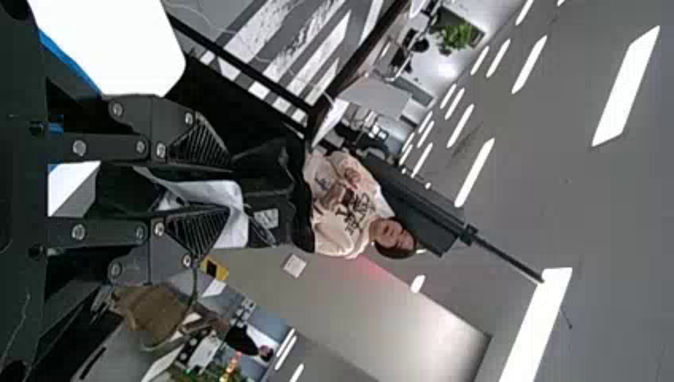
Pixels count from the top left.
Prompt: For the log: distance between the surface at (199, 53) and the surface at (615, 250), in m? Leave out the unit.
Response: 2.75

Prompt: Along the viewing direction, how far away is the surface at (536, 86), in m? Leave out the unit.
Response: 4.95

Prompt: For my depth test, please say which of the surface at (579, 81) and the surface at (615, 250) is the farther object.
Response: surface at (579, 81)

